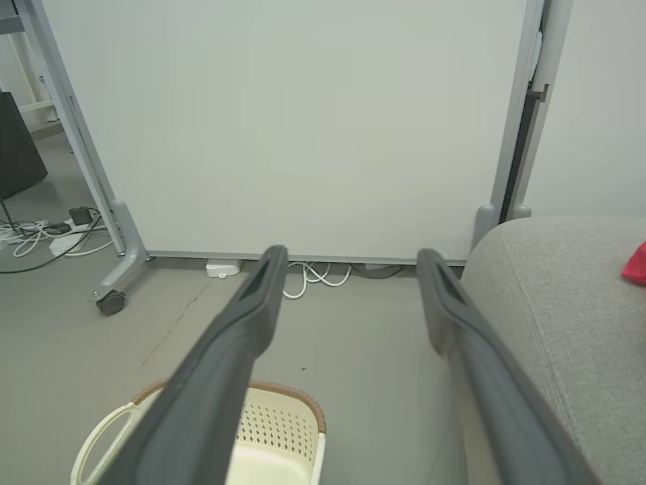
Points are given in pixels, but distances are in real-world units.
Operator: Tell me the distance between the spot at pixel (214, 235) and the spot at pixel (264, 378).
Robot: I get 42 centimeters.
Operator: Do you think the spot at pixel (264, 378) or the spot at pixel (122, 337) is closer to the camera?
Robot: The spot at pixel (264, 378) is nearer the lens.
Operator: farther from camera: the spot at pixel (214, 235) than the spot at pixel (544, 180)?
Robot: yes
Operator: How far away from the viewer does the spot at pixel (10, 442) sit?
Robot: Approximately 61 centimeters.
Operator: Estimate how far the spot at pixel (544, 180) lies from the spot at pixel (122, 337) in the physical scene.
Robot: roughly 103 centimeters
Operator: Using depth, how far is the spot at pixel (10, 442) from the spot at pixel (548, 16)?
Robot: Best guess: 123 centimeters.
